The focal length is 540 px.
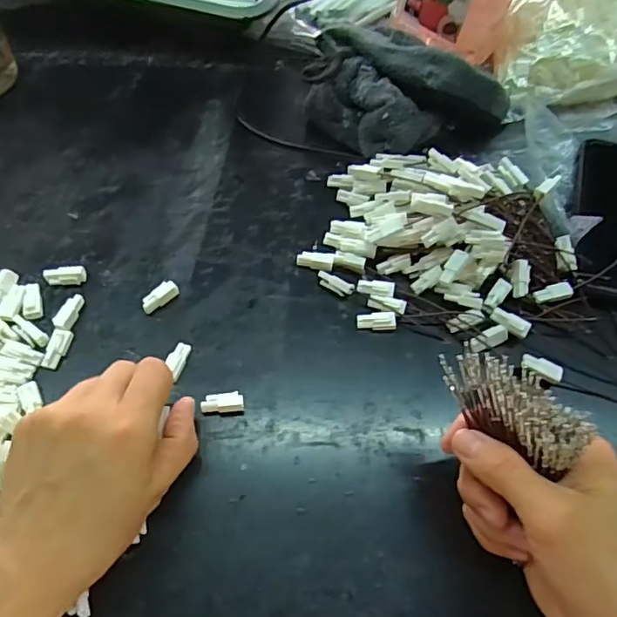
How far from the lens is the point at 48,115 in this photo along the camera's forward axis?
1.504 ft

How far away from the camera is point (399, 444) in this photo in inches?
12.71

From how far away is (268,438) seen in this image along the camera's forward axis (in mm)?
320

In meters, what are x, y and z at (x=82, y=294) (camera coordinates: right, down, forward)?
(-0.152, -0.010, 0.364)

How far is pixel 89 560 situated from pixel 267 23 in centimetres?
46.6

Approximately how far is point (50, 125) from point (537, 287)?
1.324ft

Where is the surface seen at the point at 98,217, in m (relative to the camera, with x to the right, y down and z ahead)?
(-0.155, -0.067, 0.402)

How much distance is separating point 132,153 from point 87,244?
9.2cm

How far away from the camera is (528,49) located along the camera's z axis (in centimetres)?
46.4

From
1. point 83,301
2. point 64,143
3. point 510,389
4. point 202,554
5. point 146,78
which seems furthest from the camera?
point 146,78

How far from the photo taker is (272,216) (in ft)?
1.341

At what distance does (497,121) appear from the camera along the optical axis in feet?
1.414

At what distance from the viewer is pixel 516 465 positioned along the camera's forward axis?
0.245 meters

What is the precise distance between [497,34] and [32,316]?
45.3 cm

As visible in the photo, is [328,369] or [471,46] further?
[471,46]

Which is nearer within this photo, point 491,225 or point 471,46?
point 491,225

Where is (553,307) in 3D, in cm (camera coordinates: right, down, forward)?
(16.8, -0.1, 37.2)

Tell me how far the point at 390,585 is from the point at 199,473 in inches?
4.68

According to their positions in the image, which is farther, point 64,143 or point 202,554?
point 64,143

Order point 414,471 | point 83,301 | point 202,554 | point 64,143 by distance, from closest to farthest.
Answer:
point 202,554, point 414,471, point 83,301, point 64,143

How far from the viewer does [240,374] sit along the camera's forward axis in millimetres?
339

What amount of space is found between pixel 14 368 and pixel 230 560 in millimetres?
173

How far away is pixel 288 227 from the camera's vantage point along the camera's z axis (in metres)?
0.405
